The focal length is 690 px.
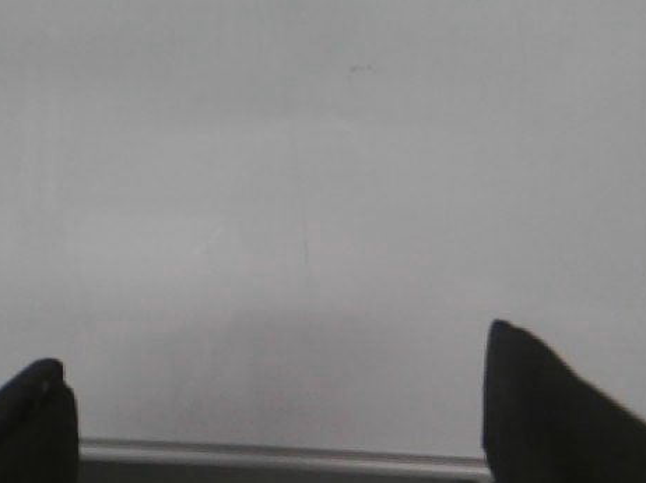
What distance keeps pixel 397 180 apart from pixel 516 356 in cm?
20.9

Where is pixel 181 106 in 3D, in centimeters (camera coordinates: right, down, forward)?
(-6.1, -5.8, 29.0)

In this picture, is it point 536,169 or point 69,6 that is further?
point 536,169

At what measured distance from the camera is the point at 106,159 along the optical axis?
304mm

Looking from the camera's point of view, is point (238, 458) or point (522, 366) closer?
point (522, 366)

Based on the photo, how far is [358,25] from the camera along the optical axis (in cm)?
27.2

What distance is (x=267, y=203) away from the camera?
1.048 feet

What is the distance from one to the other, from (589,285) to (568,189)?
0.058 metres

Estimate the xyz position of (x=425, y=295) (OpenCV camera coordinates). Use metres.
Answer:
(0.051, 0.027, 0.352)

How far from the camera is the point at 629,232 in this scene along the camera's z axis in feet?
1.092

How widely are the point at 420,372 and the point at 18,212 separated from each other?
0.224 m

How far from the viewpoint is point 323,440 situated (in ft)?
1.366

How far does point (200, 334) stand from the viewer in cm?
36.7

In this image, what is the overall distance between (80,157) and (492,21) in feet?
0.606

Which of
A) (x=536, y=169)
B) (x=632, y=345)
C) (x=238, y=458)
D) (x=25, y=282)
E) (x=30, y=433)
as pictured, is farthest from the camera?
(x=238, y=458)

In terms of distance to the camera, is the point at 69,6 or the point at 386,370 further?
the point at 386,370

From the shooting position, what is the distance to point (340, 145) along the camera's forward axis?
30.3 centimetres

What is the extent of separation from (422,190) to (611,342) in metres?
0.138

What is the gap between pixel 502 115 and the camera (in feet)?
0.973

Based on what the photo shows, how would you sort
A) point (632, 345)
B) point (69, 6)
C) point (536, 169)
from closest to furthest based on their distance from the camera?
point (69, 6) → point (536, 169) → point (632, 345)

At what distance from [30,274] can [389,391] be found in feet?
0.666

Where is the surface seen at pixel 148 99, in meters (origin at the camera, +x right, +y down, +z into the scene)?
(-0.074, -0.061, 0.288)

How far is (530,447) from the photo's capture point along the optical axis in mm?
102
